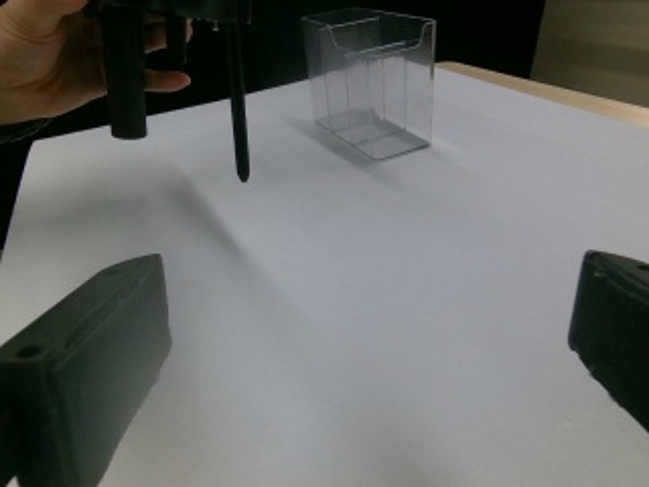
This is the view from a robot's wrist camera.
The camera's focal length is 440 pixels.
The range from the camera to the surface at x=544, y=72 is 58.2 inches.
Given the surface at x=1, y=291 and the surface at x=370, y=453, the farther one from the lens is the surface at x=1, y=291.
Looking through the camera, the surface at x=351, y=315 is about 8.9 inches away.
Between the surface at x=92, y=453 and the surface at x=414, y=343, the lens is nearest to the surface at x=92, y=453.
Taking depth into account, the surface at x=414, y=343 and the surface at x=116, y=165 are 13.8 inches apart.
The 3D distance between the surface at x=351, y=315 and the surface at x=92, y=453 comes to 6.7 inches.
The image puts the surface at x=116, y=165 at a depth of 16.8 inches.
